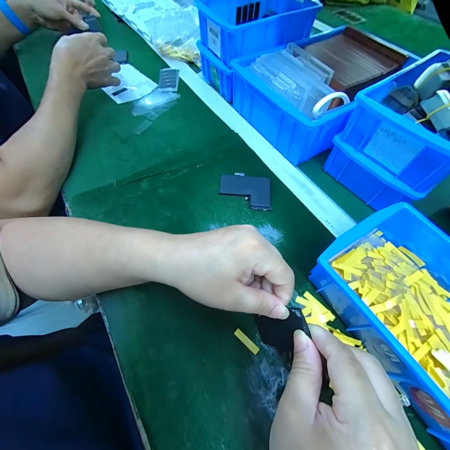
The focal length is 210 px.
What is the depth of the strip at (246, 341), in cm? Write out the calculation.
Edges: (235, 330), (258, 352)
Physical span ≈ 3.4 cm
Span in pixels = sqrt((258 - 235)^2 + (352 - 330)^2) = 32 px
Depth = focal length * physical span / span in pixels = 210 * 3.4 / 32 = 22.3 cm
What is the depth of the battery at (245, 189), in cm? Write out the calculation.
Edges: (219, 188), (270, 194)
Physical span ≈ 7.8 cm
Span in pixels = sqrt((270 - 219)^2 + (194 - 188)^2) = 51 px
Depth = focal length * physical span / span in pixels = 210 * 7.8 / 51 = 32.1 cm
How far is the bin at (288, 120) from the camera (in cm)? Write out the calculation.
Edges: (231, 64), (348, 119)
Physical span ≈ 23.4 cm
Span in pixels = sqrt((348 - 231)^2 + (119 - 64)^2) = 129 px
Depth = focal length * physical span / span in pixels = 210 * 23.4 / 129 = 38.1 cm
